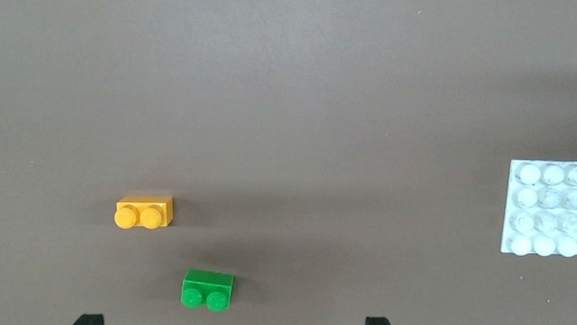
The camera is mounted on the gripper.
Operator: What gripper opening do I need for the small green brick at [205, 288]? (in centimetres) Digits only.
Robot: 6.4
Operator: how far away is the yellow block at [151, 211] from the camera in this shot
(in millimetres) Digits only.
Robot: 528
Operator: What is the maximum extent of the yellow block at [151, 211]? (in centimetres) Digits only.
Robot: 6.8
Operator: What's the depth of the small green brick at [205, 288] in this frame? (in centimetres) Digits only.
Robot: 55.5
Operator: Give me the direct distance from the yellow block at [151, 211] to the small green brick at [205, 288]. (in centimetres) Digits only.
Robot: 11.9
